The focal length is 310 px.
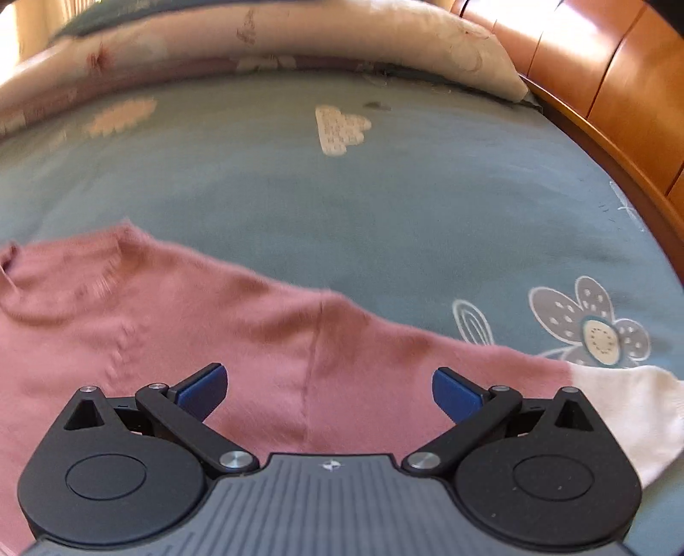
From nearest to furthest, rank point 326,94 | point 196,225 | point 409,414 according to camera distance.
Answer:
1. point 409,414
2. point 196,225
3. point 326,94

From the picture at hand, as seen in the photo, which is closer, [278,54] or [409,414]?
[409,414]

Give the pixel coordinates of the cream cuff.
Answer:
(633,411)

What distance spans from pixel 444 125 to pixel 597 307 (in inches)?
11.01

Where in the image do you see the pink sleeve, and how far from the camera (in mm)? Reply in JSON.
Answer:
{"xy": [370, 371], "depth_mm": 150}

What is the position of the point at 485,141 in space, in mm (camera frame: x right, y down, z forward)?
(196, -192, 336)

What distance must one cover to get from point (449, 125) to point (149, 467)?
17.04 inches

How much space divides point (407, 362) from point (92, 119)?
1.842 ft

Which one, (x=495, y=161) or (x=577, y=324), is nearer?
(x=577, y=324)

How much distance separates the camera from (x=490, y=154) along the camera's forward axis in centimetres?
31.5

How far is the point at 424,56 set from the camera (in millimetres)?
460

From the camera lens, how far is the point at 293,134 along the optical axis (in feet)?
0.96

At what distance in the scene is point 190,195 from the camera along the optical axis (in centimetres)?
22.9

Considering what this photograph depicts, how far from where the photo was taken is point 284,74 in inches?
16.85

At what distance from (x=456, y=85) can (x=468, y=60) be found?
64mm

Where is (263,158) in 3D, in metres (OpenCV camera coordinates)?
(-0.061, -0.120, 0.263)

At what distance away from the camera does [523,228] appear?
24.2cm

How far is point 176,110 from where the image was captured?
1.114 feet

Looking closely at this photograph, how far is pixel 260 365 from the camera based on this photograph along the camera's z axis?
14.8cm
